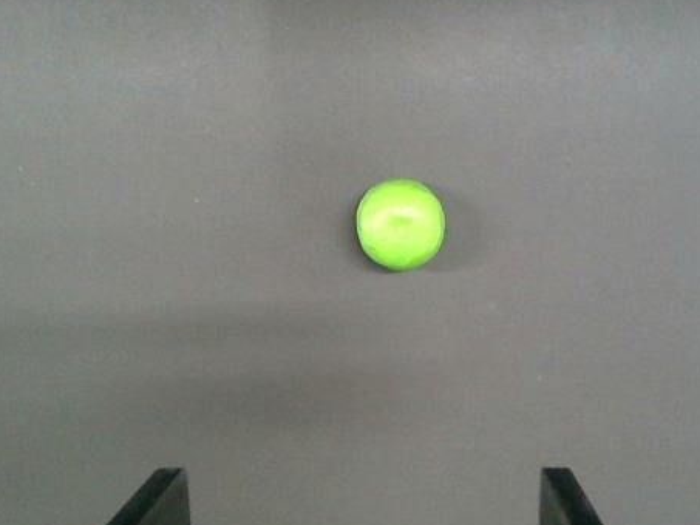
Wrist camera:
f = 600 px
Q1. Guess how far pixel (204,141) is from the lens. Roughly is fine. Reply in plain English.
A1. 0.56 metres from the camera.

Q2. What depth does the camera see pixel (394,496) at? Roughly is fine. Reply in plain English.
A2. I'd estimate 0.61 metres.

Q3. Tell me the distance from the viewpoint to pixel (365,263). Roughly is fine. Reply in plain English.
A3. Close to 0.56 metres.

